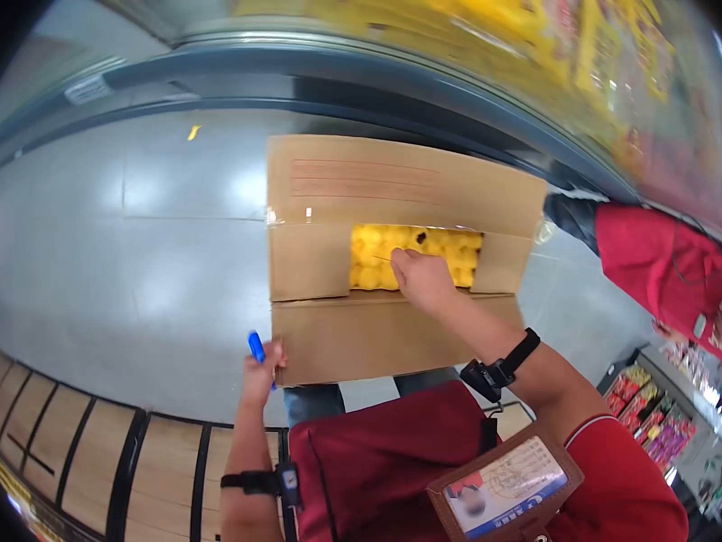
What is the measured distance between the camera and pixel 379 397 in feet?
4.46

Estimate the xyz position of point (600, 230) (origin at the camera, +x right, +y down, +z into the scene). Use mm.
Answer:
(594, -112, 497)

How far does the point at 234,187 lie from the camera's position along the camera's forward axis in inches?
30.25

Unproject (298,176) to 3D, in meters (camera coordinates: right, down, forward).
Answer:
(-0.107, -0.162, 0.449)

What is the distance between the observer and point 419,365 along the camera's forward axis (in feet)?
1.63

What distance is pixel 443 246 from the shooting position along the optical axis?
61.4 centimetres

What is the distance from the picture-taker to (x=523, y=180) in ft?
1.62

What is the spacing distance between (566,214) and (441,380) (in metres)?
0.63

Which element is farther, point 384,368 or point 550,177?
point 550,177

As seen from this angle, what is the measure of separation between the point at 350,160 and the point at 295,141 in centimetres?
10.2

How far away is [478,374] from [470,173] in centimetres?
36.0

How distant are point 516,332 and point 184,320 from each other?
42.60 inches

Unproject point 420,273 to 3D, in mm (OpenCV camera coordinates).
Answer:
(82, 3, 378)

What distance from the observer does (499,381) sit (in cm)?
30.7

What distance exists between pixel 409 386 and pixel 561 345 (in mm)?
1556

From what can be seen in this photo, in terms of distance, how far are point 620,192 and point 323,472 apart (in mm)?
926

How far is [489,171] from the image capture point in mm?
480

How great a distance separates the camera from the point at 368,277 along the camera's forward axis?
0.58 m

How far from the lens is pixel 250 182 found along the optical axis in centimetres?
76.9
